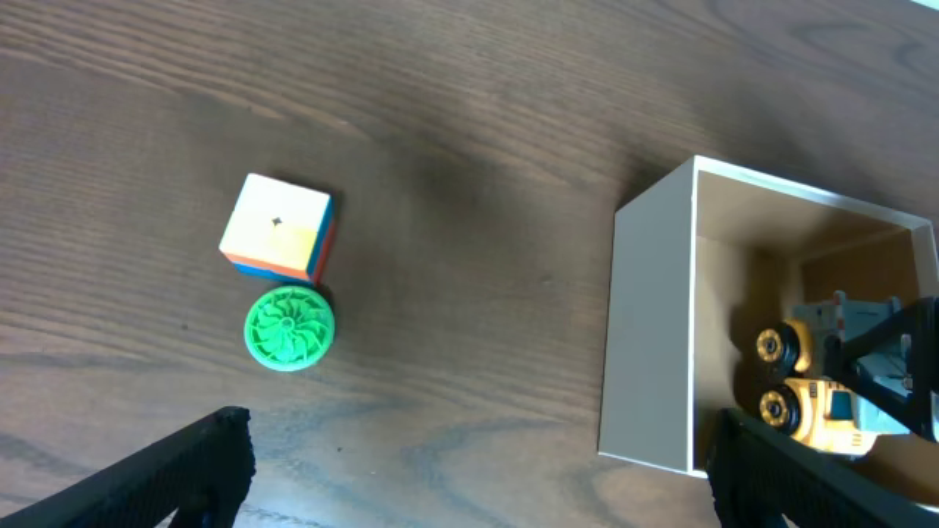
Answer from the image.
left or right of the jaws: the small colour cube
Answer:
Left.
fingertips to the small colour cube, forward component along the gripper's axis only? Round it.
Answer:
18 cm.
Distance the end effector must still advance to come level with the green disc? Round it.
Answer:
17 cm.
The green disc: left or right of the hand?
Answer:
Left.
